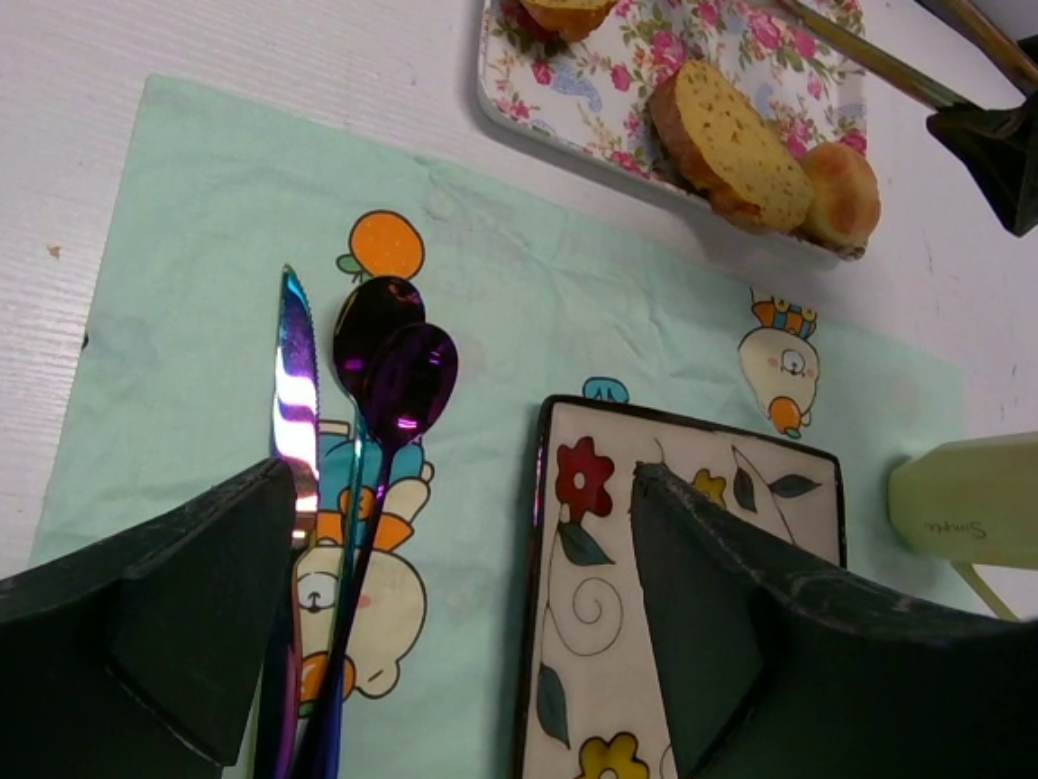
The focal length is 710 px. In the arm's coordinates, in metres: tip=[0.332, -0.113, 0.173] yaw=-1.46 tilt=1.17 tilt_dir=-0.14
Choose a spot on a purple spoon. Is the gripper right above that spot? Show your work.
Purple spoon: pixel (413, 372)
Going straight down, the gripper lands at: (278, 514)
Offset right in the picture ≈ 0.045 m
Offset up in the picture ≈ 0.057 m
Picture right, in the arm's axes = (cos(yaw), sin(yaw)) = (cos(-1.46), sin(-1.46)) = (0.111, -0.994)
Picture up, in the arm's axes = (-sin(yaw), cos(yaw)) = (0.994, 0.111)
Move = offset right × picture right + offset up × picture up = 0.045 × (0.111, -0.994) + 0.057 × (0.994, 0.111) = (0.062, -0.038) m
Goal = tip + move = (0.332, -0.113) + (0.062, -0.038) = (0.394, -0.151) m
Distance to move = √(0.062² + (-0.038)²) = 0.073 m
Lined up (within 0.02 m)? 0.073 ≥ 0.02, so no
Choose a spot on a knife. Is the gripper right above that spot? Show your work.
Knife: pixel (296, 368)
Going straight down, the gripper lands at: (278, 514)
Offset right in the picture ≈ 0.004 m
Offset up in the picture ≈ 0.059 m
Picture right, in the arm's axes = (cos(yaw), sin(yaw)) = (cos(-1.46), sin(-1.46)) = (0.111, -0.994)
Picture up, in the arm's axes = (-sin(yaw), cos(yaw)) = (0.994, 0.111)
Move = offset right × picture right + offset up × picture up = 0.004 × (0.111, -0.994) + 0.059 × (0.994, 0.111) = (0.059, 0.003) m
Goal = tip + move = (0.332, -0.113) + (0.059, 0.003) = (0.391, -0.110) m
Distance to move = √(0.059² + 0.003²) = 0.059 m
Lined up (within 0.02 m)? 0.059 ≥ 0.02, so no
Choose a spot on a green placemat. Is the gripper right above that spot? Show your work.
Green placemat: pixel (554, 300)
Going straight down, the gripper lands at: (278, 514)
Offset right in the picture ≈ 0.130 m
Offset up in the picture ≈ 0.110 m
Picture right, in the arm's axes = (cos(yaw), sin(yaw)) = (cos(-1.46), sin(-1.46)) = (0.111, -0.994)
Picture up, in the arm's axes = (-sin(yaw), cos(yaw)) = (0.994, 0.111)
Move = offset right × picture right + offset up × picture up = 0.130 × (0.111, -0.994) + 0.110 × (0.994, 0.111) = (0.124, -0.117) m
Goal = tip + move = (0.332, -0.113) + (0.124, -0.117) = (0.456, -0.230) m
Distance to move = √(0.124² + (-0.117)²) = 0.170 m
Lined up (within 0.02 m)? 0.170 ≥ 0.02, so no
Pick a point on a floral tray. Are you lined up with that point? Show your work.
Floral tray: pixel (573, 94)
Going straight down, the gripper lands at: (278, 514)
Offset right in the picture ≈ 0.140 m
Offset up in the picture ≈ 0.228 m
Picture right, in the arm's axes = (cos(yaw), sin(yaw)) = (cos(-1.46), sin(-1.46)) = (0.111, -0.994)
Picture up, in the arm's axes = (-sin(yaw), cos(yaw)) = (0.994, 0.111)
Move = offset right × picture right + offset up × picture up = 0.140 × (0.111, -0.994) + 0.228 × (0.994, 0.111) = (0.242, -0.114) m
Goal = tip + move = (0.332, -0.113) + (0.242, -0.114) = (0.574, -0.227) m
Distance to move = √(0.242² + (-0.114)²) = 0.268 m
Lined up (within 0.02 m)? 0.268 ≥ 0.02, so no
